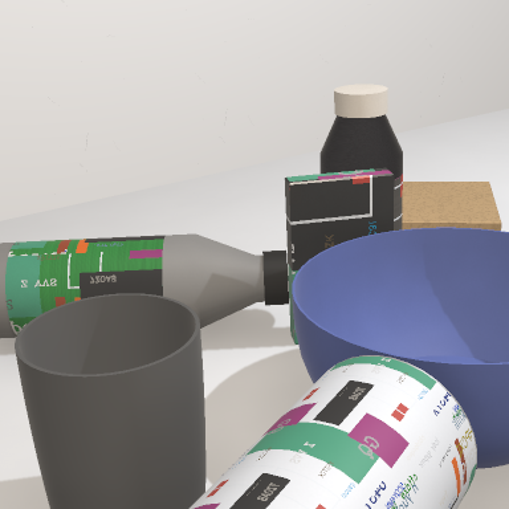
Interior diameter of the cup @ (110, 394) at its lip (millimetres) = 63
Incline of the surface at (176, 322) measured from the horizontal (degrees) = 90
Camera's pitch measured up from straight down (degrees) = 68
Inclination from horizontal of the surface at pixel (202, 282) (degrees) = 71
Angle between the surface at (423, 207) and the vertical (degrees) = 90
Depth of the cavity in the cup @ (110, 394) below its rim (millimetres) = 75
